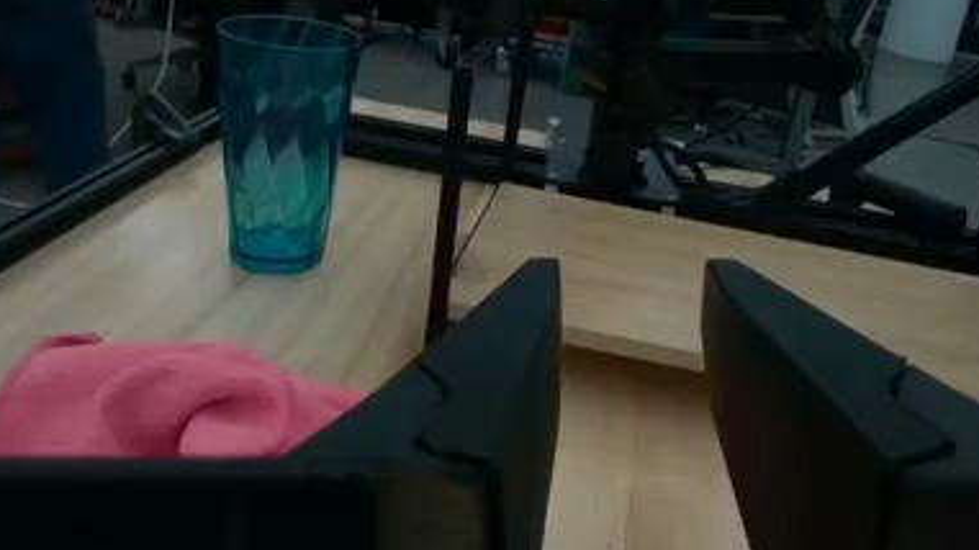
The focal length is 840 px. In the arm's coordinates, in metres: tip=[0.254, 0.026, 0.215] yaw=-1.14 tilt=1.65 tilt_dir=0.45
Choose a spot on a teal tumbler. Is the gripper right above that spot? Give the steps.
Teal tumbler: pixel (289, 60)
Spot straight below the gripper: below the picture
Offset right in the picture ≈ -0.172 m
Offset up in the picture ≈ 0.386 m
Picture right, in the arm's axes = (cos(yaw), sin(yaw)) = (cos(-1.14), sin(-1.14)) = (0.418, -0.909)
Picture up, in the arm's axes = (-sin(yaw), cos(yaw)) = (0.909, 0.418)
Move = offset right × picture right + offset up × picture up = -0.172 × (0.418, -0.909) + 0.386 × (0.909, 0.418) = (0.279, 0.318) m
Goal = tip + move = (0.254, 0.026) + (0.279, 0.318) = (0.533, 0.344) m
Length of the move = √(0.279² + 0.318²) = 0.423 m
Lined up (within 0.02 m)? 0.423 ≥ 0.02, so no
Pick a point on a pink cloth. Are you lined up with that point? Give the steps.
Pink cloth: pixel (98, 399)
Spot straight below the gripper: below the picture
Offset right in the picture ≈ -0.190 m
Offset up in the picture ≈ 0.217 m
Picture right, in the arm's axes = (cos(yaw), sin(yaw)) = (cos(-1.14), sin(-1.14)) = (0.418, -0.909)
Picture up, in the arm's axes = (-sin(yaw), cos(yaw)) = (0.909, 0.418)
Move = offset right × picture right + offset up × picture up = -0.190 × (0.418, -0.909) + 0.217 × (0.909, 0.418) = (0.118, 0.263) m
Goal = tip + move = (0.254, 0.026) + (0.118, 0.263) = (0.372, 0.289) m
Length of the move = √(0.118² + 0.263²) = 0.288 m
Lined up (within 0.02 m)? 0.288 ≥ 0.02, so no
